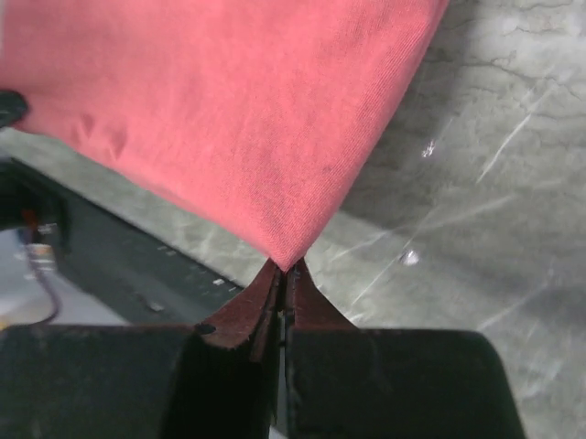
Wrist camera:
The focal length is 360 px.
viewer distance to the spot at [398, 302]: 191 mm
shallower of the spot at [252, 132] and the spot at [319, 270]: the spot at [252, 132]
viewer distance to the spot at [53, 39]: 219 mm
camera proximity the spot at [87, 315] vs the spot at [309, 35]: the spot at [309, 35]
sensor-to-spot at [228, 242] distance: 250 mm
